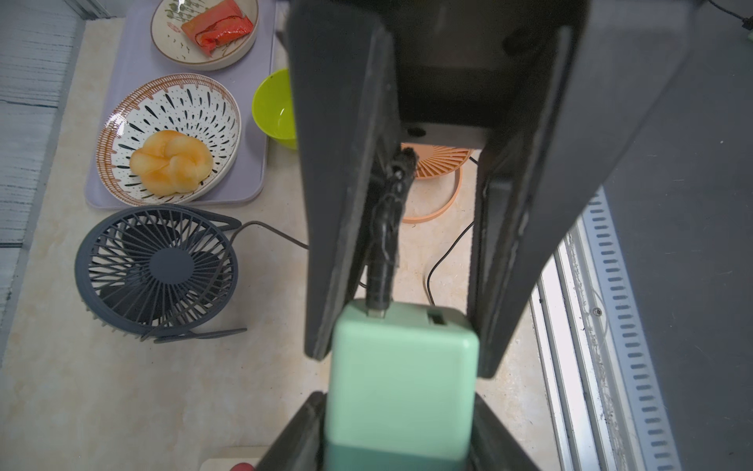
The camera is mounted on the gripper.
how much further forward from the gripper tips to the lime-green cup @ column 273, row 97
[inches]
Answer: The lime-green cup @ column 273, row 97 is 14.7 in ahead.
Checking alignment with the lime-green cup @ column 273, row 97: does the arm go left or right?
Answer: Left, I think.
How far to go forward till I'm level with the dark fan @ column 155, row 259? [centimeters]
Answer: 16.6 cm from the fingertips.
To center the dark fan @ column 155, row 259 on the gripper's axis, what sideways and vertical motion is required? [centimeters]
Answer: Move 22.6 cm left and 4.0 cm down.
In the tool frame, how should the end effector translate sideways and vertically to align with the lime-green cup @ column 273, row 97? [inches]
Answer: It's 6.3 in left and 3.8 in up.
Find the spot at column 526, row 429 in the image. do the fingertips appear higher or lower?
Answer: In the image, the fingertips appear higher than the spot at column 526, row 429.
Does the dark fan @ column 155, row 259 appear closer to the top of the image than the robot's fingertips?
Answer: Yes.
